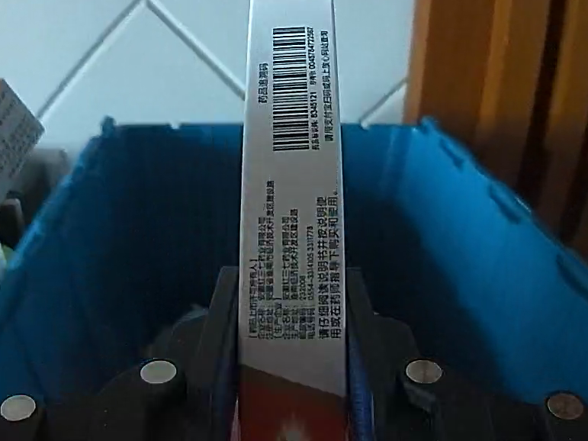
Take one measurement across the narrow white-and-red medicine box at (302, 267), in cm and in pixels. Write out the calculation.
Real span ≈ 2.3 cm
Endpoints: (239, 269), (345, 266)
Apparent span = √((345 - 239)² + (269 - 266)²) = 106 px
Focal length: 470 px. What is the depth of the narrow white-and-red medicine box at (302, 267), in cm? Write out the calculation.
Distance from the camera = focal length · real span / apparent span = 470 · 2.3 / 106 = 10.2 cm
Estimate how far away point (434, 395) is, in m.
0.065
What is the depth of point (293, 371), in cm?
9.2
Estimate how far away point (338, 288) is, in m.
0.099
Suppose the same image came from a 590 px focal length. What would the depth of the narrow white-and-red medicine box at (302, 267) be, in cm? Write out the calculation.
Distance from the camera = focal length · real span / apparent span = 590 · 2.3 / 106 = 12.8 cm
